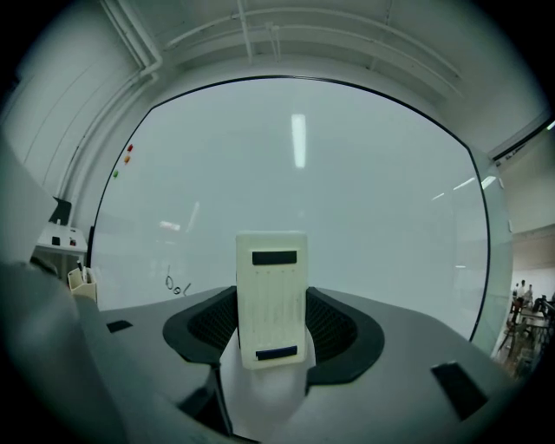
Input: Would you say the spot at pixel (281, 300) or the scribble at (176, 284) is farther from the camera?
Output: the scribble at (176, 284)
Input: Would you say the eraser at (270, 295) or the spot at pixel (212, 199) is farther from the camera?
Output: the spot at pixel (212, 199)
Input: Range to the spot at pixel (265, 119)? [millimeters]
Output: 199 mm
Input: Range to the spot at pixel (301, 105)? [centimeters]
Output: 19.9 cm
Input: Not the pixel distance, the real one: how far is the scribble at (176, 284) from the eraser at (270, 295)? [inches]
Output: 6.7 in
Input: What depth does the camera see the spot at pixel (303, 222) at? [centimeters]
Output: 15.4 cm
